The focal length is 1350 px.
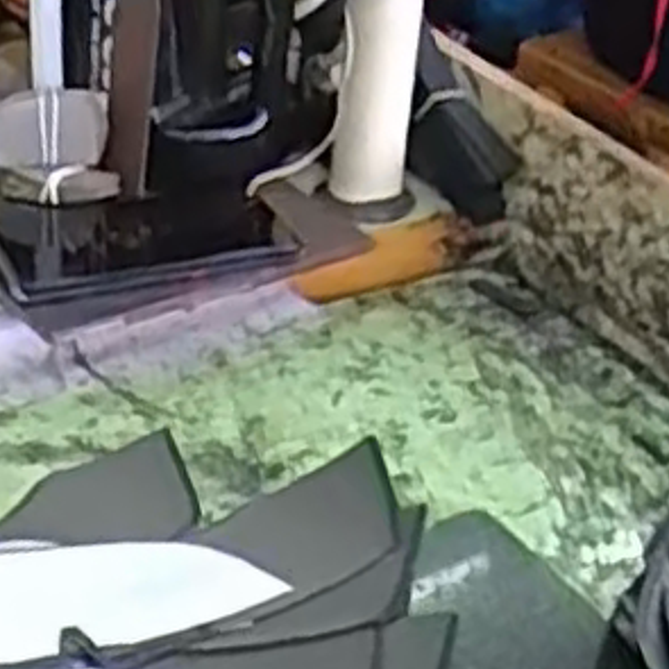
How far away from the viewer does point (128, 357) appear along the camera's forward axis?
0.70 metres

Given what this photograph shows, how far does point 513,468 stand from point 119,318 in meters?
0.21

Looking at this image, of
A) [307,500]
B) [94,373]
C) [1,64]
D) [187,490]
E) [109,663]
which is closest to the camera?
[109,663]

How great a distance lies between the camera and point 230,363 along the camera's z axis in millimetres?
700

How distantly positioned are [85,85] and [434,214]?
0.712 ft

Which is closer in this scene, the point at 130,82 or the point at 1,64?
the point at 130,82

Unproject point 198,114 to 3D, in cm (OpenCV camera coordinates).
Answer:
(-7.7, -12.3, 76.9)

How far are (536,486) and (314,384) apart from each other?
5.08 inches

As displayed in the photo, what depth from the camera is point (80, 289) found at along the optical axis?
663 mm

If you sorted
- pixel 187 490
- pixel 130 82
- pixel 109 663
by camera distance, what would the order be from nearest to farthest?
1. pixel 109 663
2. pixel 187 490
3. pixel 130 82

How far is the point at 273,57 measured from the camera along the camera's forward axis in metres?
0.79

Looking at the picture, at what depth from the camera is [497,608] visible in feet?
1.67

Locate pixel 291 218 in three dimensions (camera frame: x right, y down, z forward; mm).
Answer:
(-25, -67, 798)

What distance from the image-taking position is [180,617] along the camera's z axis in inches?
18.57

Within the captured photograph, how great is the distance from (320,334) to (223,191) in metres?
0.10

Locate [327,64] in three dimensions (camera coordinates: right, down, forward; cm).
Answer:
(-0.5, -16.8, 86.3)

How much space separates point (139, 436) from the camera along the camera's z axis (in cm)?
63.6

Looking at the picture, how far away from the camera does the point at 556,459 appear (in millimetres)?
669

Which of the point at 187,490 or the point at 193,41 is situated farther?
the point at 193,41

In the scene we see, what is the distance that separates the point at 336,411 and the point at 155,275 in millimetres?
114

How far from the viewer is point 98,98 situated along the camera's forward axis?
2.477 feet

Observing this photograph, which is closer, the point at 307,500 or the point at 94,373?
the point at 307,500

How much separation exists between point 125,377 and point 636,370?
0.904 feet
